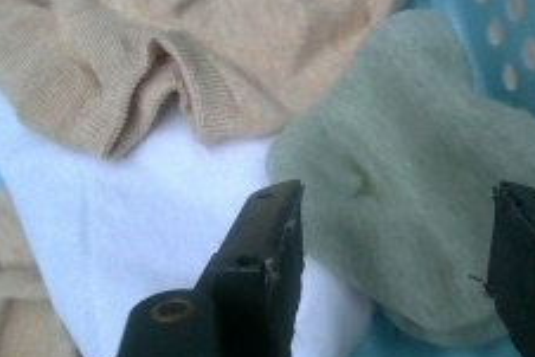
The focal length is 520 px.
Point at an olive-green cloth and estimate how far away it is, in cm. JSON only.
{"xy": [401, 150], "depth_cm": 13.7}
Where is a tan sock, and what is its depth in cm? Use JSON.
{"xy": [216, 10], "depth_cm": 15.8}
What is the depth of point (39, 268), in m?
0.143
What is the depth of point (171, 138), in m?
0.153
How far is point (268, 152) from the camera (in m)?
0.145
